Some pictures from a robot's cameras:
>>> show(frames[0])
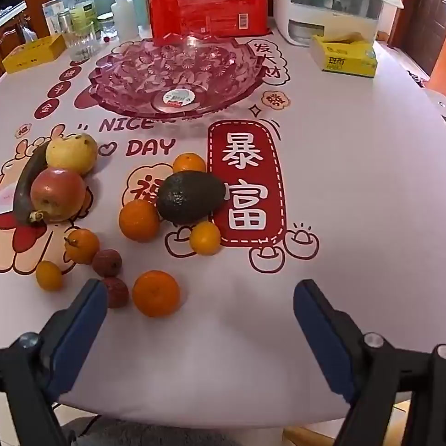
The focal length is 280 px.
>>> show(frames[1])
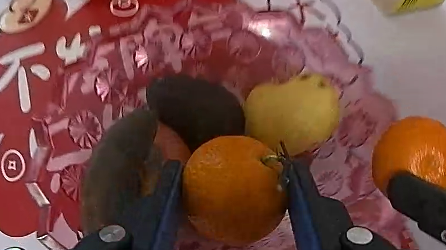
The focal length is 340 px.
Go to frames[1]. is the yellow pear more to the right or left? Right
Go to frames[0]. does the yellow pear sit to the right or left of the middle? Left
